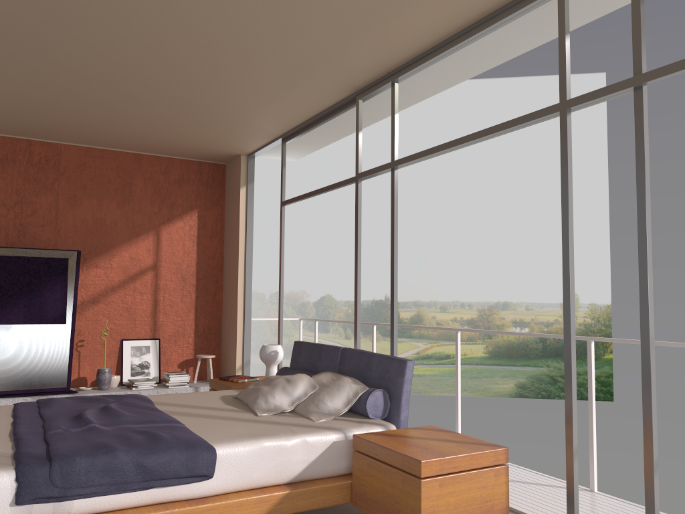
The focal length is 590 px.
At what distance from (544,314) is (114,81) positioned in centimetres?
2069

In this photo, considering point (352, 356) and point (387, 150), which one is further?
point (387, 150)

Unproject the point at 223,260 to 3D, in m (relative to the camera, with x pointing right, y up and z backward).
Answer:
(-1.60, -0.04, -7.93)

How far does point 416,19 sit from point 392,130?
1071 millimetres

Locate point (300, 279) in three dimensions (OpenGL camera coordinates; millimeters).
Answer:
(-1768, -933, -24685)

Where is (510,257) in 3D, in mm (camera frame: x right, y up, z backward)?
(6584, -13, -23307)

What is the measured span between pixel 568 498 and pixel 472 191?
21355 millimetres

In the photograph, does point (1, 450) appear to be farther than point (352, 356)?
No

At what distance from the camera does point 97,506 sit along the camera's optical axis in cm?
273

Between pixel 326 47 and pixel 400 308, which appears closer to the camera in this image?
pixel 326 47

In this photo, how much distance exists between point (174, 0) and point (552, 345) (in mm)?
21755

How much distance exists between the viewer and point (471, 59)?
4533 mm

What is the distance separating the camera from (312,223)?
24773 mm

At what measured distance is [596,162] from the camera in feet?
75.6

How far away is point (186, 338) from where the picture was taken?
7630mm

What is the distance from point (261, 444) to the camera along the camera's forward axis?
314 centimetres

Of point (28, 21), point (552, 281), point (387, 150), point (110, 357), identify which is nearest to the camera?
point (28, 21)

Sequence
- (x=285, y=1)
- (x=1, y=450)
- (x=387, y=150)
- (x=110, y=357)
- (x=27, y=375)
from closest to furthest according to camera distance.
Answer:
(x=1, y=450) → (x=285, y=1) → (x=27, y=375) → (x=110, y=357) → (x=387, y=150)

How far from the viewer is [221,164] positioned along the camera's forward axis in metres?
8.01

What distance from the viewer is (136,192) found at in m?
7.43

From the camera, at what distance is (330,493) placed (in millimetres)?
3258

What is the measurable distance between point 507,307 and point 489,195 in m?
4.50

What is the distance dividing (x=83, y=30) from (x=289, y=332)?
21023 millimetres
